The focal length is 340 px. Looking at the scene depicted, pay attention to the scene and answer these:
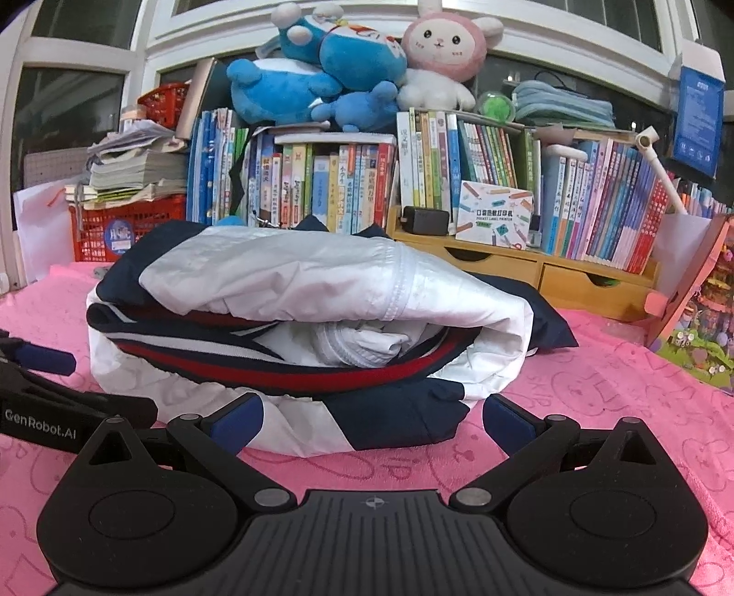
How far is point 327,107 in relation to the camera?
484 mm

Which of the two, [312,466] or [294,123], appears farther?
[294,123]

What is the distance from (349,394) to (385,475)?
0.188 feet

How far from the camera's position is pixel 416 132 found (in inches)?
19.87

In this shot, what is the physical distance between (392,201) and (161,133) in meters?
0.43

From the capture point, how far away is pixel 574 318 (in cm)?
46.1

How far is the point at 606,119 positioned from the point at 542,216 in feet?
0.88

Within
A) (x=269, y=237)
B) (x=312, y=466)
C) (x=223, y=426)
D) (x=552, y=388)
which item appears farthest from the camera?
(x=552, y=388)

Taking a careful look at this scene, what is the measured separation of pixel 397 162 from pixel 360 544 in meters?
0.55

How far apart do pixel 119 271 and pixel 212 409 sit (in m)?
0.15

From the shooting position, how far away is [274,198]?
0.54 m

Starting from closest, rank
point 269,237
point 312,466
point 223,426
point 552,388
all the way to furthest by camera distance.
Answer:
1. point 223,426
2. point 312,466
3. point 269,237
4. point 552,388

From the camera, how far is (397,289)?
0.20 meters

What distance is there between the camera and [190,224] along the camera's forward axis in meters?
0.30

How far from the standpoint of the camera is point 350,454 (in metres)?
0.21

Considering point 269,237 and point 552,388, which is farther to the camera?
point 552,388

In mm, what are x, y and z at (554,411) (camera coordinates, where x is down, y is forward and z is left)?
(82, 268, -159)

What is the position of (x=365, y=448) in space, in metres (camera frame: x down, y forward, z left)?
(0.082, 0.210, 0.005)

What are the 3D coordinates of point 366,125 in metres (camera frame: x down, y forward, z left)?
(-0.308, 0.492, 0.012)

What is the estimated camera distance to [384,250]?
22.6 cm

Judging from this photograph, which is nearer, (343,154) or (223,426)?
(223,426)

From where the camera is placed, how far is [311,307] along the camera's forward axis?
213 mm

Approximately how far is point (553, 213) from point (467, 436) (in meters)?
0.41
